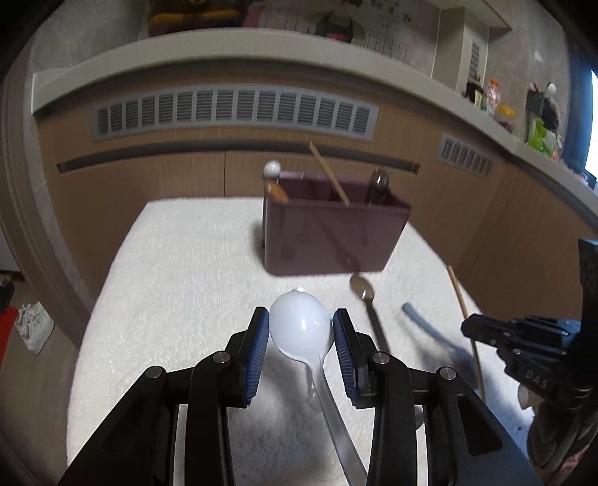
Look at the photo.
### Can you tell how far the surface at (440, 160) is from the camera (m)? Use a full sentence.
In camera coordinates, the surface at (440, 160) has a depth of 0.47 m.

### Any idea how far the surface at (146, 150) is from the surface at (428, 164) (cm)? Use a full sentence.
Measured point to point, the surface at (146, 150) and the surface at (428, 164) are 64 cm apart.

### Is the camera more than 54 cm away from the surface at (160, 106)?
No

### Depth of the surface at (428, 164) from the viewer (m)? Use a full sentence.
The estimated depth of the surface at (428, 164) from the camera is 0.48 m.

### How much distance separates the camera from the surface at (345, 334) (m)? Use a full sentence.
In this image, the depth of the surface at (345, 334) is roughly 0.10 m.

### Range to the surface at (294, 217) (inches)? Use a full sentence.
The z-distance from the camera to the surface at (294, 217) is 9 in.

